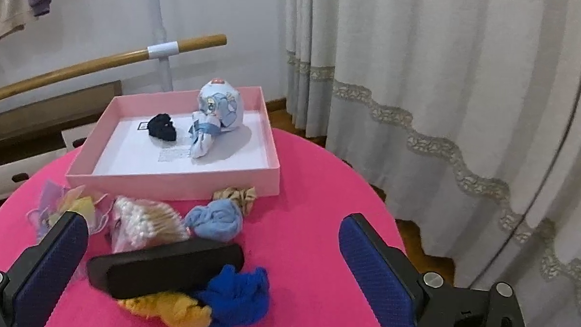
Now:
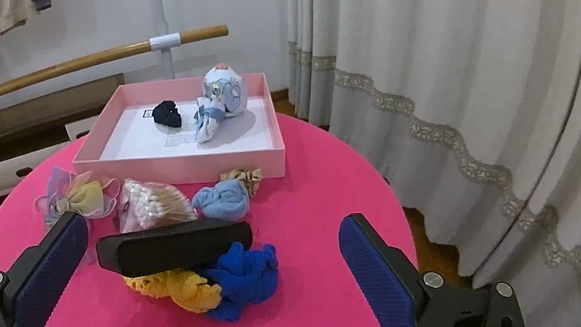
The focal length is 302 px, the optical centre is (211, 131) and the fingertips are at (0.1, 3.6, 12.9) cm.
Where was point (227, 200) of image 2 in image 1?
[220, 220]
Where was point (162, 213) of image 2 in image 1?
[153, 233]
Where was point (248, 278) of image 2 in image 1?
[239, 301]
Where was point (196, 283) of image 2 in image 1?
[186, 305]
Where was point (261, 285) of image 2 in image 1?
[251, 308]
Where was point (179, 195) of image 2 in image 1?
[172, 213]
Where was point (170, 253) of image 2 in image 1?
[160, 275]
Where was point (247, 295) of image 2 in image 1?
[237, 317]
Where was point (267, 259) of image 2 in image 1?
[258, 282]
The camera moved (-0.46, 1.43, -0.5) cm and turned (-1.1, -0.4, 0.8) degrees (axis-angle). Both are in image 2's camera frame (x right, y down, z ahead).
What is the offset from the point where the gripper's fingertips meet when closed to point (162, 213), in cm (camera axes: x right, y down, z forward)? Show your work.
Same point in image 1: (153, 233)
Lens distortion: too large to triangulate
Depth ≈ 29.5 cm
Right of the camera ≈ -5.1 cm
Down from the camera ≈ 8.3 cm
From the fingertips = (right, down, depth) - fingertips = (-5.1, 8.3, 29.5) - (0.1, 3.6, 12.9) = (-5.2, 4.7, 16.6) cm
Between the fingers? no
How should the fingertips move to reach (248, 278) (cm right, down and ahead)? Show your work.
Same point in image 1: (239, 301)
Lens distortion: too large to triangulate
Depth ≈ 23.4 cm
Right of the camera ≈ 3.1 cm
Down from the camera ≈ 12.5 cm
From the fingertips = (right, down, depth) - fingertips = (3.1, 12.5, 23.4) - (0.1, 3.6, 12.9) = (3.0, 8.9, 10.5) cm
Between the fingers? no
